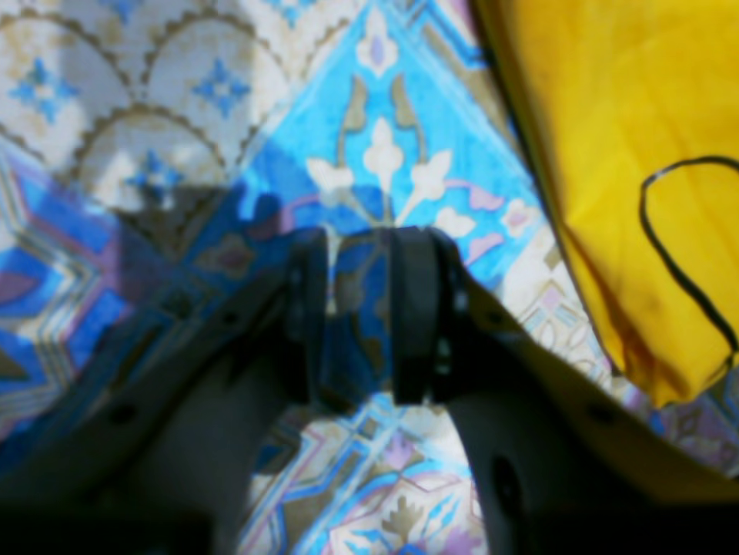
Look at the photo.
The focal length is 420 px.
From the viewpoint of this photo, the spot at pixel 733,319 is 5.4in away.
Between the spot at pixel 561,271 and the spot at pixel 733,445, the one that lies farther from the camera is the spot at pixel 733,445.
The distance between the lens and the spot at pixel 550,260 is 5.9in.
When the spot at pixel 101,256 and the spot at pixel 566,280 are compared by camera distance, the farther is the spot at pixel 566,280.
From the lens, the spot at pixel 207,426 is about 2.8in away.
